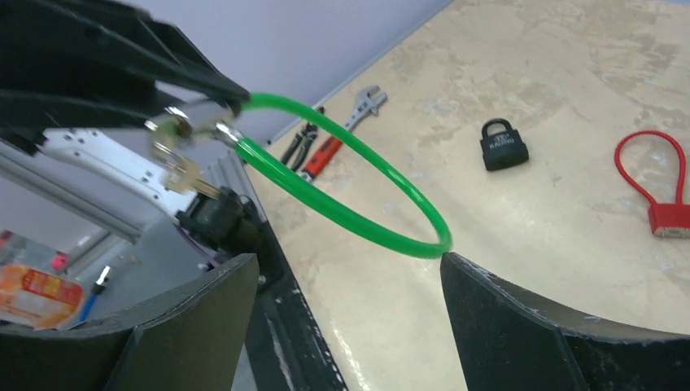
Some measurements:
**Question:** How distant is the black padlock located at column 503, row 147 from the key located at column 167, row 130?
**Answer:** The distance is about 43.0 cm.

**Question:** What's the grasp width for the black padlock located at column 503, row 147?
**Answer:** Roughly 5.2 cm.

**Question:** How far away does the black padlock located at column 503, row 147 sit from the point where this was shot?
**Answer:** 48.0 cm, roughly.

